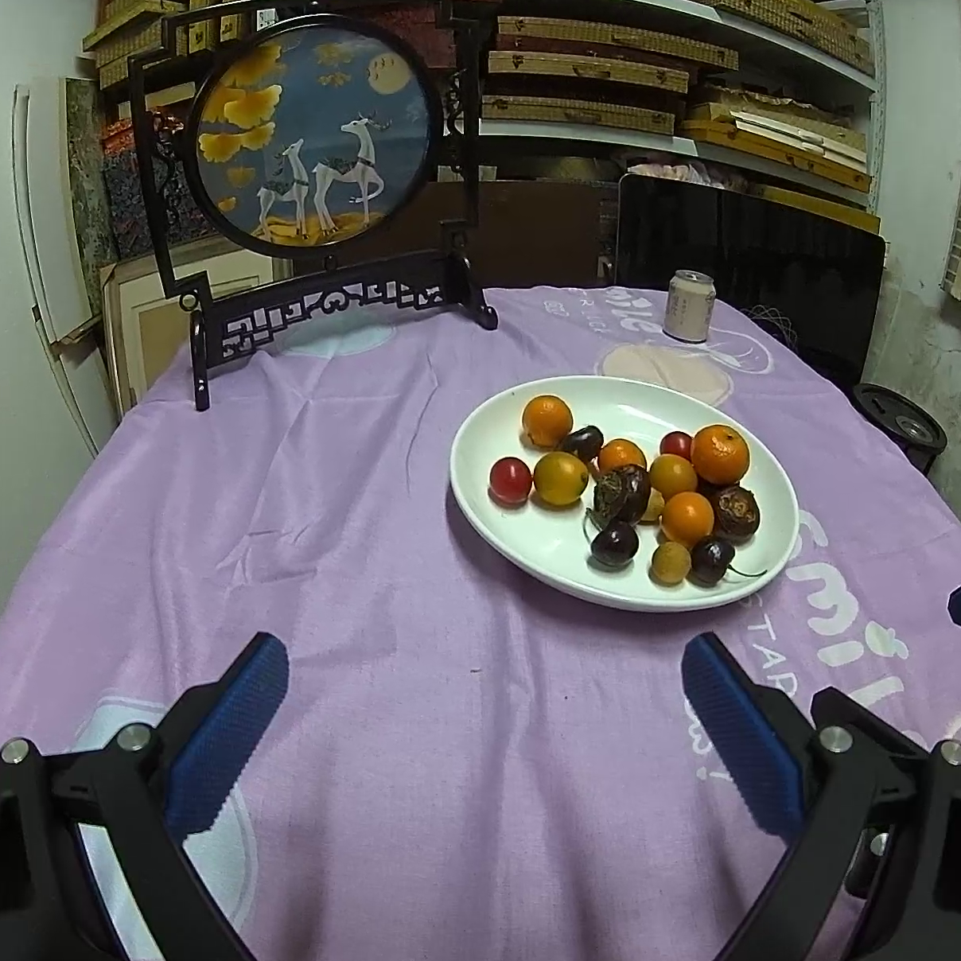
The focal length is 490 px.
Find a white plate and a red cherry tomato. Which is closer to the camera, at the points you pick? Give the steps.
White plate: pixel (484, 437), depth ≈ 37.2 cm
Red cherry tomato: pixel (509, 479), depth ≈ 32.5 cm
Comparison: 32.5 < 37.2
Closer: red cherry tomato
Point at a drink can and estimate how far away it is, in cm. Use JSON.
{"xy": [690, 306], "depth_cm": 56.6}
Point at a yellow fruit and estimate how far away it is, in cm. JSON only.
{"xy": [561, 479], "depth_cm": 31.9}
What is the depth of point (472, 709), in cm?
23.0
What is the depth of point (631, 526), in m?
0.290
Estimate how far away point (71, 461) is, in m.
1.051
